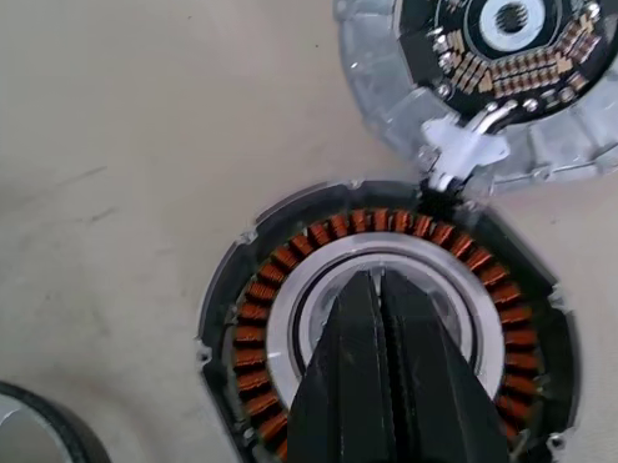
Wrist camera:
### Depth of the motor housing seen at (312,251) from the viewer? Tell me briefly.
About 13.8 cm from the camera.

### Next, the distance between the motor housing seen at (312,251) and point (184,452). Tell me briefly.
Roughly 6.3 cm.

### Given point (184,452) and point (574,392), return the one farther from the camera. Tell me briefly.
Point (184,452) is the more distant one.

### how far away is point (478,206) from the camera in this shot
Tell me briefly.
It's roughly 13.5 cm from the lens.

